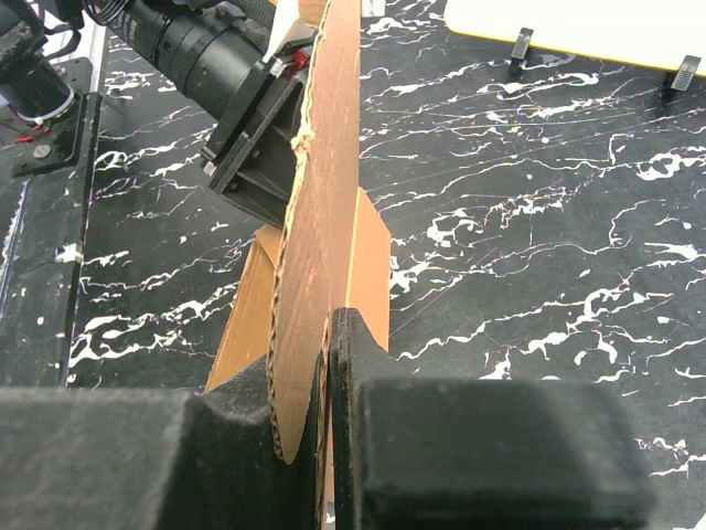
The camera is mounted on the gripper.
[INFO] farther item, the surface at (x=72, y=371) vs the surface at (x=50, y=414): the surface at (x=72, y=371)
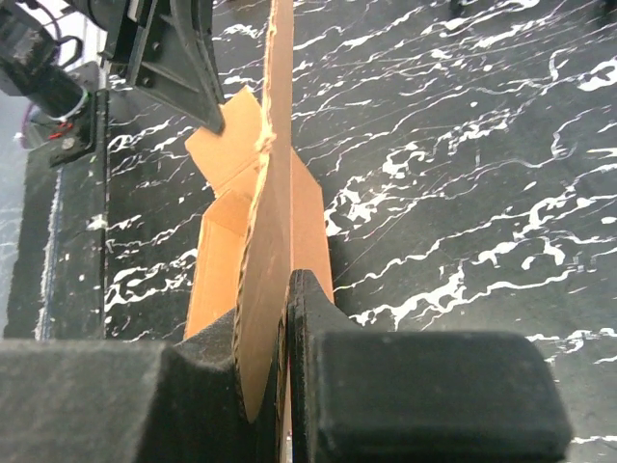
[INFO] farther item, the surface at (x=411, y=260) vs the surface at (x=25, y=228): the surface at (x=25, y=228)
